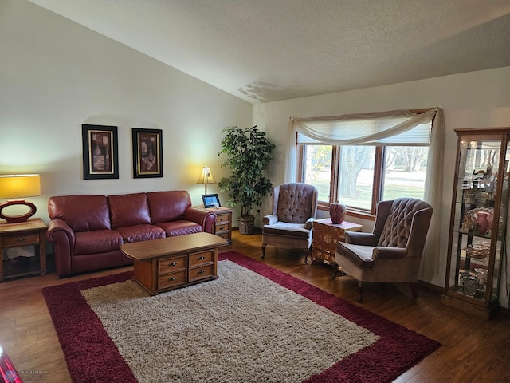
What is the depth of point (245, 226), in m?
6.102
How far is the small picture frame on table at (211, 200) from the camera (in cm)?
565.6
